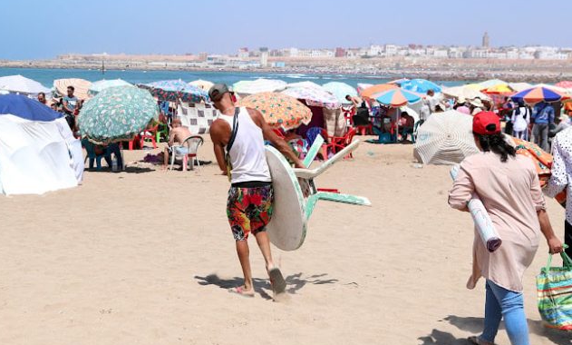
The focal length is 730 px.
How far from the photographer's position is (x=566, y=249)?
4070 millimetres

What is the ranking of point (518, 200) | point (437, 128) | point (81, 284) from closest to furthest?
1. point (518, 200)
2. point (81, 284)
3. point (437, 128)

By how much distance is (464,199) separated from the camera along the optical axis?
11.8ft

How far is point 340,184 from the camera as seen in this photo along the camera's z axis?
11379 mm

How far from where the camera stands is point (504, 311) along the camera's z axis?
11.9ft

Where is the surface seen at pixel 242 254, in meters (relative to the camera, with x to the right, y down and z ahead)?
(-0.29, 0.55, 4.91)

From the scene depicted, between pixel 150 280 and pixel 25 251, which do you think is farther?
pixel 25 251

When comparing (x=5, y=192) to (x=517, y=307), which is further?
(x=5, y=192)

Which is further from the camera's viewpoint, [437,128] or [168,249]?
[437,128]

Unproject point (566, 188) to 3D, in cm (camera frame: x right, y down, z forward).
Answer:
(150, 9, 394)

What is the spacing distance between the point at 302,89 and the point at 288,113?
150 inches

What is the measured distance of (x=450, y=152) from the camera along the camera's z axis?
13.5 m

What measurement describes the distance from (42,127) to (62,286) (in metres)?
5.74

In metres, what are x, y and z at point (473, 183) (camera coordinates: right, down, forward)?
(0.92, 0.06, 3.59)

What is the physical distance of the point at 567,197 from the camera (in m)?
3.95

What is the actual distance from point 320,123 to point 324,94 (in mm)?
718

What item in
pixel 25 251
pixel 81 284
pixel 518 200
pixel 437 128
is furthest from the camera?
pixel 437 128

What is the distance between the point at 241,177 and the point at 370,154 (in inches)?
436

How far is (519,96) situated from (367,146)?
382 centimetres

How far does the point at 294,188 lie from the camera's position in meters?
4.75

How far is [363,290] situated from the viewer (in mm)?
5342

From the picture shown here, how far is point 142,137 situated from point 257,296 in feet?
41.3

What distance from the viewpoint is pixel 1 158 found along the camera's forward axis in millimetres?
9683
